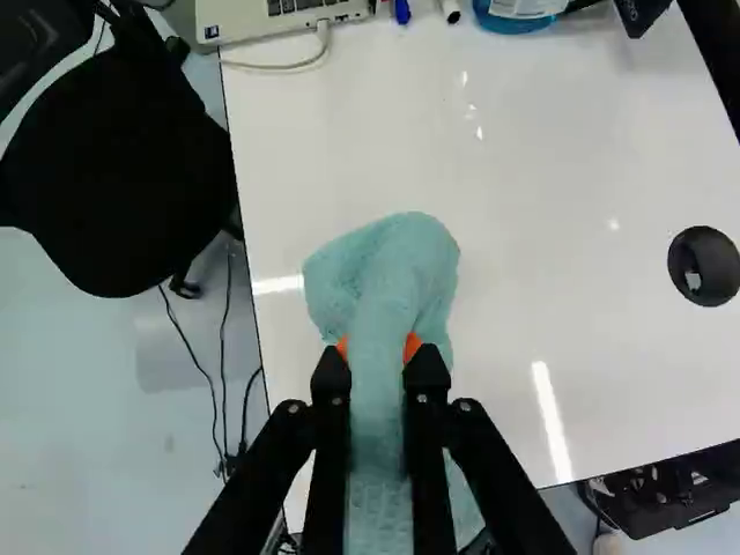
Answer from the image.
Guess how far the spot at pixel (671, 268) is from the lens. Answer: Roughly 29.7 centimeters from the viewpoint.
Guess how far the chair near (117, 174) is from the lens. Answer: Roughly 56.6 centimeters from the viewpoint.
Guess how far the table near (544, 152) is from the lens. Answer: Roughly 31.7 centimeters from the viewpoint.
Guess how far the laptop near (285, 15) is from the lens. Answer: Roughly 33.8 centimeters from the viewpoint.
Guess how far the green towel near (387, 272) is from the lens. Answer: Roughly 14.3 centimeters from the viewpoint.
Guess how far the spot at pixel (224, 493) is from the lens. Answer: Roughly 9.1 centimeters from the viewpoint.
